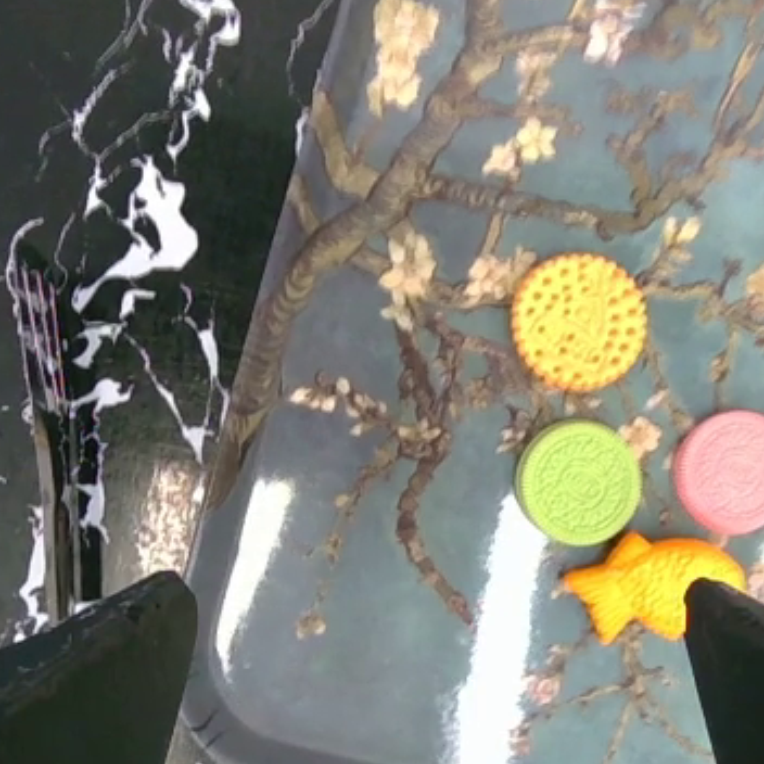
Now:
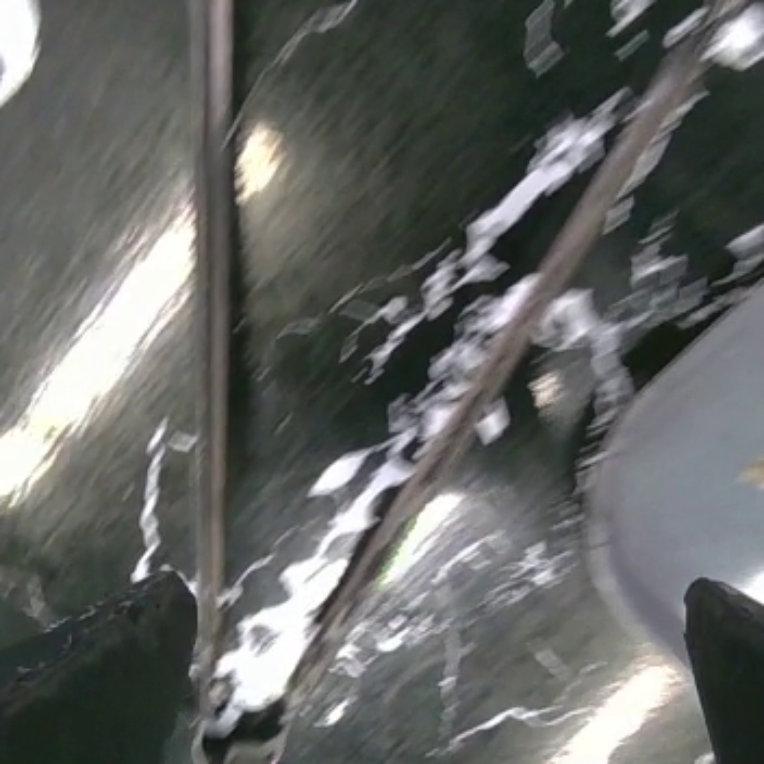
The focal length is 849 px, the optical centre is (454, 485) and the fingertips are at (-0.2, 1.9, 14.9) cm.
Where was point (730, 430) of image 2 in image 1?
[268, 613]
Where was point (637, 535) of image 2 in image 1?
[251, 712]
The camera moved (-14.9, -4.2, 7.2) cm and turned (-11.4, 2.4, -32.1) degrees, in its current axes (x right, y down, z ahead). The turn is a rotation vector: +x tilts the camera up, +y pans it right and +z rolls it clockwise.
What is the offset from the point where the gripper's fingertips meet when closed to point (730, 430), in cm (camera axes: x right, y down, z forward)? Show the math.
Same point in image 1: (268, 613)
Lens distortion: small
With the camera's turn undone = (268, 613) rotated by (11.4, -2.4, 32.1) degrees = (238, 323)
Parallax in x = 238 − 730 = -492 px
Pixels from centre = 238 − 454 = -216 px
Depth = (focal length × move right − pixels from centre × move ahead) / parallax = (849 × (-14.9) − (-216) × 7.2) / (-492) = (-12650.1 − (-1555.2)) / (-492) = -11094.9 / (-492) = 22.6 cm
Right of the camera = (x − centre x) × depth / focal length = (730 − 454) × 22.6 / 849 = 7.3 cm
Down from the camera = (y − centre y) × depth / focal length = (430 − 485) × 22.6 / 849 = -1.5 cm
From the fingertips = (right, down, depth) − fingertips = (7.3, -1.5, 22.6) − (-0.2, 1.9, 14.9) = (7.5, -3.4, 7.7) cm
Is that point where the fingertips would close? no
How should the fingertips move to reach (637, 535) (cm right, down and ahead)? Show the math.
Same point in image 1: (251, 712)
Lens distortion: small
With the camera's turn undone = (251, 712) rotated by (11.4, -2.4, 32.1) degrees = (175, 398)
Parallax in x = 175 − 637 = -462 px
Pixels from centre = 175 − 454 = -279 px
Depth = (focal length × move right − pixels from centre × move ahead) / parallax = (849 × (-14.9) − (-279) × 7.2) / (-462) = (-12650.1 − (-2008.8)) / (-462) = -10641.3 / (-462) = 23.0 cm
Right of the camera = (x − centre x) × depth / focal length = (637 − 454) × 23.0 / 849 = 5.0 cm
Down from the camera = (y − centre y) × depth / focal length = (535 − 485) × 23.0 / 849 = 1.4 cm
From the fingertips = (right, down, depth) − fingertips = (5.0, 1.4, 23.0) − (-0.2, 1.9, 14.9) = (5.2, -0.5, 8.1) cm
Is that point where the fingertips would close? no
